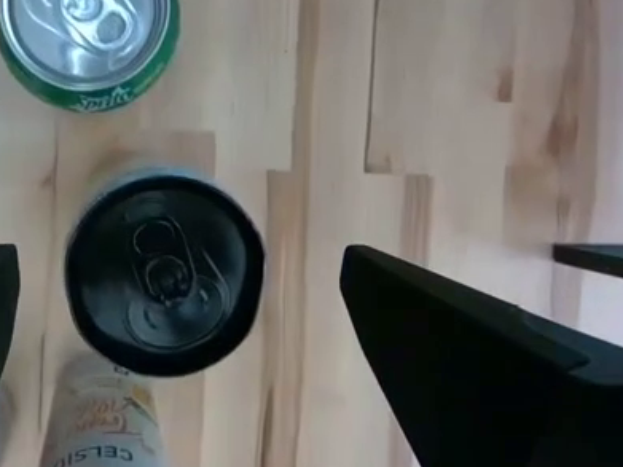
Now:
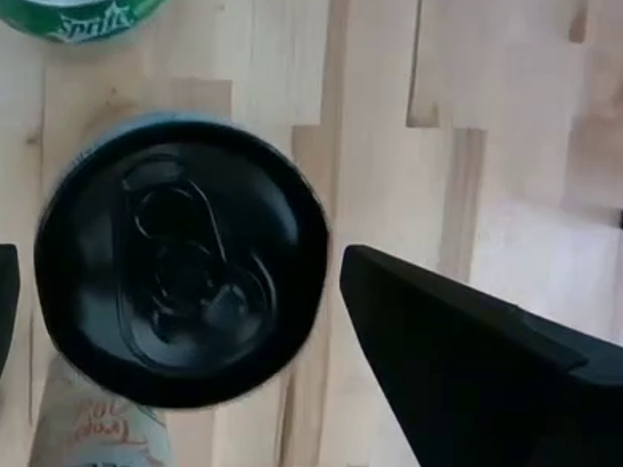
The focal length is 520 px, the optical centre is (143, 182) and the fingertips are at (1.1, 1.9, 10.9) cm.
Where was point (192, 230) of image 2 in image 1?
[172, 250]
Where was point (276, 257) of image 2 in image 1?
[230, 271]
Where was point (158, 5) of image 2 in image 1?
[151, 84]
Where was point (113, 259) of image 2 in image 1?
[117, 268]
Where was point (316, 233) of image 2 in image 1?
[256, 255]
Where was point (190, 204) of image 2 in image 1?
[170, 233]
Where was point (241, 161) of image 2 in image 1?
[208, 205]
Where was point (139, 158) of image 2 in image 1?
[135, 200]
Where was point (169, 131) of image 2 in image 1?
[157, 182]
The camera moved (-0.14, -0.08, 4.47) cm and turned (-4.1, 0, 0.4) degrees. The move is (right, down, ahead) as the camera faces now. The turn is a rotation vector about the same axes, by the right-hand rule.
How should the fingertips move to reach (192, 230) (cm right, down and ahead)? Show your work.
Same point in image 1: (172, 250)
Lens distortion: small
Corrected for the turn = (172, 250) rotated by (4.1, 0, -0.4) degrees = (172, 212)
Parallax in x = 172 - 192 = -20 px
Pixels from centre = 172 - 143 = 29 px
Depth = (focal length * move right - pixels from centre * move ahead) / parallax = (520 * (-0.14) - 29 * 4.47) / (-20) = (-72.8 - 129.63) / (-20) = -202.43 / (-20) = 10.1 cm
Right of the camera = (x - centre x) * depth / focal length = (192 - 143) * 10.1 / 520 = 1.0 cm
Down from the camera = (y - centre y) * depth / focal length = (230 - 182) * 10.1 / 520 = 0.9 cm
Offset = (right, down, depth) - fingertips = (1.0, 0.9, 10.1) - (1.1, 1.9, 10.9) = (-0.1, -1.0, -0.8) cm
Between the fingers? maybe
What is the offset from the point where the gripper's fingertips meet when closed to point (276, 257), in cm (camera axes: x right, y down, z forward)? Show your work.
Same point in image 1: (230, 271)
Lens distortion: small
Corrected for the turn = (230, 271) rotated by (4.1, 0, -0.4) degrees = (230, 232)
Parallax in x = 230 - 276 = -46 px
Pixels from centre = 230 - 143 = 87 px
Depth = (focal length * move right - pixels from centre * move ahead) / parallax = (520 * (-0.14) - 87 * 4.47) / (-46) = (-72.8 - 388.89) / (-46) = -461.69 / (-46) = 10.0 cm
Right of the camera = (x - centre x) * depth / focal length = (276 - 143) * 10.0 / 520 = 2.6 cm
Down from the camera = (y - centre y) * depth / focal length = (257 - 182) * 10.0 / 520 = 1.4 cm
Offset = (right, down, depth) - fingertips = (2.6, 1.4, 10.0) - (1.1, 1.9, 10.9) = (1.5, -0.5, -0.9) cm
Between the fingers? yes
